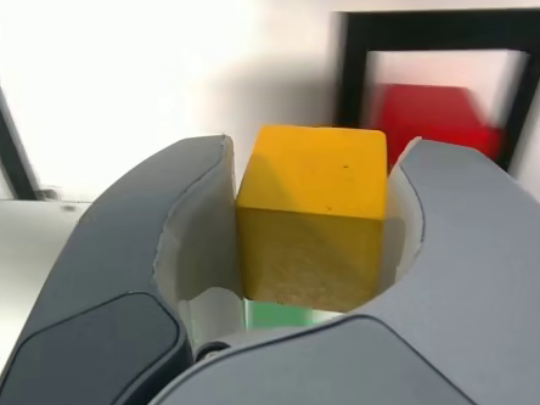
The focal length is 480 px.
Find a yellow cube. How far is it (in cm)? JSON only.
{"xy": [311, 196], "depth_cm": 11.6}
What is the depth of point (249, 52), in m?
0.220
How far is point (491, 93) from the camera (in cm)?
22.0
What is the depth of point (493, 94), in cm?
22.0
